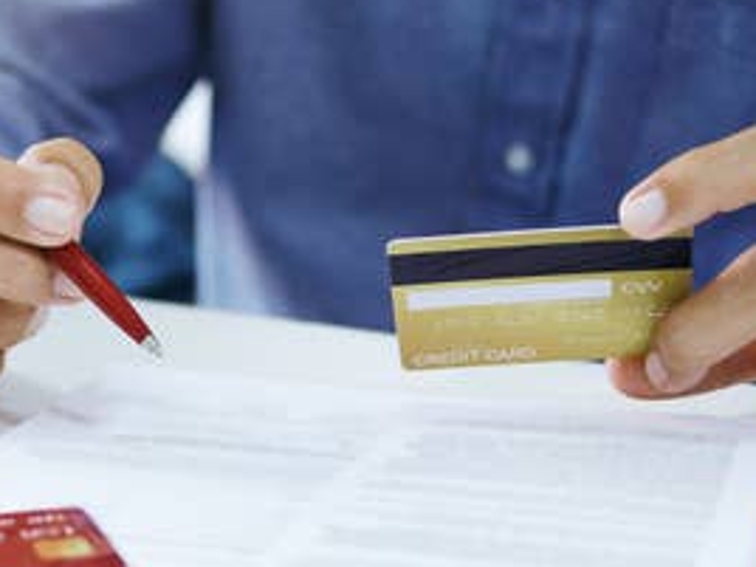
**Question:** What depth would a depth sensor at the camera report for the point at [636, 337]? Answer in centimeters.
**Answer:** The point at [636, 337] sits about 76.0cm away.

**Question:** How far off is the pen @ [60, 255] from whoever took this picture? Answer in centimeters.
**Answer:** Close to 78.6cm.

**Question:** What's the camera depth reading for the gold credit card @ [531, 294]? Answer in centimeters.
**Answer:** Looks like 74.5cm.

